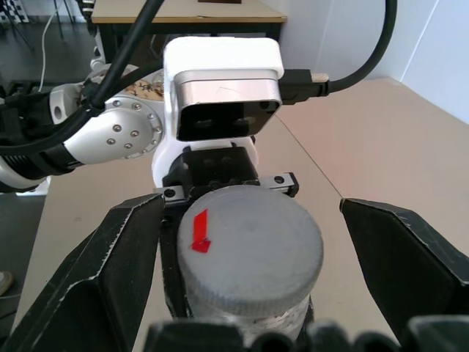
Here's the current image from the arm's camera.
* **width of the round grey-blue ribbed screw lid in scene:** 1.8 inches
